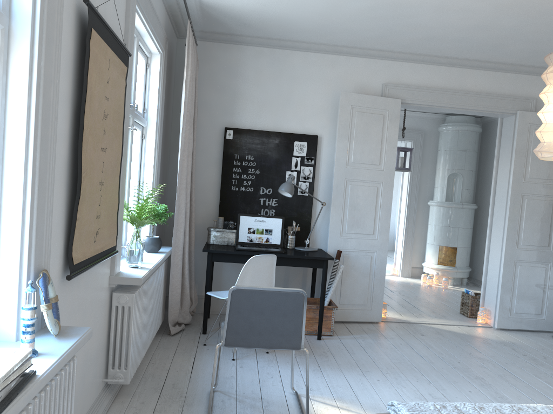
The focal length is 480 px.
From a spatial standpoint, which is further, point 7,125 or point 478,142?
point 478,142

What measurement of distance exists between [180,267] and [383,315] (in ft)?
7.69

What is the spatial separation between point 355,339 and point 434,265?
3.86 meters

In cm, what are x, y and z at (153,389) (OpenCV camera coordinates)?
(-78, 110, 303)

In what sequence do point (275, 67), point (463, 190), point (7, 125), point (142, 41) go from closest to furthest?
1. point (7, 125)
2. point (142, 41)
3. point (275, 67)
4. point (463, 190)

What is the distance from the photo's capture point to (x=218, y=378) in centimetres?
328

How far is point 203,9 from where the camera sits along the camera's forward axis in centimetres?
413

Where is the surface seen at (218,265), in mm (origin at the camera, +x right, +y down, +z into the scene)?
(-598, 513, 4933)

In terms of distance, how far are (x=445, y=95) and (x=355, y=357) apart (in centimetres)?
287

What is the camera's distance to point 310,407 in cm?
295

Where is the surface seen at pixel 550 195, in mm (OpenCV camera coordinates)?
(2918, -218, 5108)

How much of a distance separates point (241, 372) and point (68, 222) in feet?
6.21

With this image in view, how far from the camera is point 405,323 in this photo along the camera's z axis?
5.15 metres

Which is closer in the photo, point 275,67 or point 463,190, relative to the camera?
point 275,67

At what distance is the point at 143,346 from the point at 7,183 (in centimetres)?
197

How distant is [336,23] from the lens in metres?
4.22

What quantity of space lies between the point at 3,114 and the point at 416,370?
10.9 ft

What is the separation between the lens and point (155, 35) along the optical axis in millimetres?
3527

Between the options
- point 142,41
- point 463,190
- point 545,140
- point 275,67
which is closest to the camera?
point 545,140

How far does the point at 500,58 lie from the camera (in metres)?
4.83

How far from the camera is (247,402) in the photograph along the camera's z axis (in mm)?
2940

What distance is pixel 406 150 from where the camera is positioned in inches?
253

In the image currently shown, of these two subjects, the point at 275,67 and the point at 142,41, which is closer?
the point at 142,41
